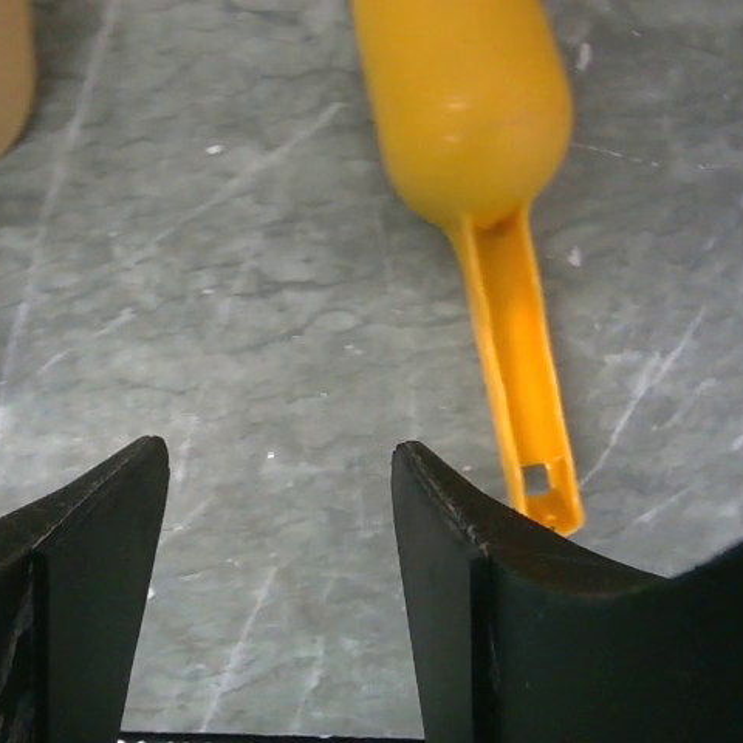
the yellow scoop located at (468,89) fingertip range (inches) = 4.8
